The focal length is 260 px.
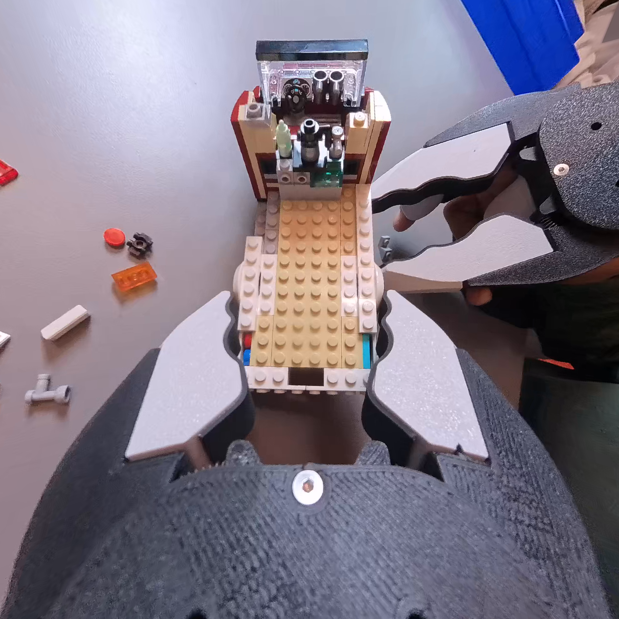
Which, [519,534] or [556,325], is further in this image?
[556,325]

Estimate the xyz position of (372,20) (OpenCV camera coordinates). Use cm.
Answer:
(6.3, -29.0, 26.1)

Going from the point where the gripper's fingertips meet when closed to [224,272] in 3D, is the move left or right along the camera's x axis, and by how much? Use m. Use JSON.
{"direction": "left", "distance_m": 0.047}

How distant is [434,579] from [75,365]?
13.6 cm

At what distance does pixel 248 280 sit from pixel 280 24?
8.40 inches

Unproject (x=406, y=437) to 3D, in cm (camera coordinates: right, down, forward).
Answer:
(2.4, 3.2, 6.4)

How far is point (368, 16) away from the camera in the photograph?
25.8 centimetres

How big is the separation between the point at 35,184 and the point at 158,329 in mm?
78

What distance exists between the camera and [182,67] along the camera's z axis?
5.96 inches

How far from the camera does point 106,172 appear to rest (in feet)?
0.408

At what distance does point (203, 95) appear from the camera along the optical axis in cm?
15.6

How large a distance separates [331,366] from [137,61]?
19.0 centimetres

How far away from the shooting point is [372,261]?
0.416 ft

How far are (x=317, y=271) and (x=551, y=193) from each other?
0.121 m

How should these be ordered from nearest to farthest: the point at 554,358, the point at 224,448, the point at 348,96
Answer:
the point at 224,448, the point at 348,96, the point at 554,358

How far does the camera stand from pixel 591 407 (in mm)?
232

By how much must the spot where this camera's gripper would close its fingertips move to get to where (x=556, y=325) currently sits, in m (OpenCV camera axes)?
(0.249, 0.025, 0.118)

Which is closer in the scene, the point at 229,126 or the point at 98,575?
the point at 98,575

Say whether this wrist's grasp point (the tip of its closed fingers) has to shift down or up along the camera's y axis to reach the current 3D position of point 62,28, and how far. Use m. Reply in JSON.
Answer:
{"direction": "up", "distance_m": 0.125}

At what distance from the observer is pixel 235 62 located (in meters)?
0.170

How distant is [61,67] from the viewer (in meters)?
0.121

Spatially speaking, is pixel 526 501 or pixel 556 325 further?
pixel 556 325

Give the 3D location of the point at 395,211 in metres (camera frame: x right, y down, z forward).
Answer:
(0.077, -0.088, 0.232)

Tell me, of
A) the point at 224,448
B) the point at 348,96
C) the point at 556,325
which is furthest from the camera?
the point at 556,325

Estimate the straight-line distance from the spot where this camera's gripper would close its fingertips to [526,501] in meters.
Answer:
0.113

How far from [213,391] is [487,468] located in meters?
0.069

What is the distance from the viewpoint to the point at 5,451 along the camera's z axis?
94mm
